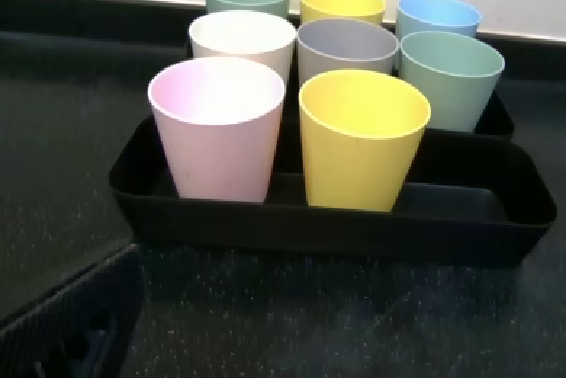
depth of the black tray at (478, 198)
Reply in plain English.

It's 34.7 centimeters away.

Determine the physical width of the pink cup at (214, 95). Reply in plain English.

Best guess: 6.5 centimeters.

Between the black tray at (478, 198) and the grey cup at (343, 44), what's the distance? Reply in plain English.

15.7 centimeters

Looking at this photo, what's the depth of the grey cup at (343, 44)? Reply in plain English.

Maybe 37.2 centimeters.

how far between the yellow cup at (366, 115) and the pink cup at (214, 95)
Reply in plain English.

9.9 centimeters or so.

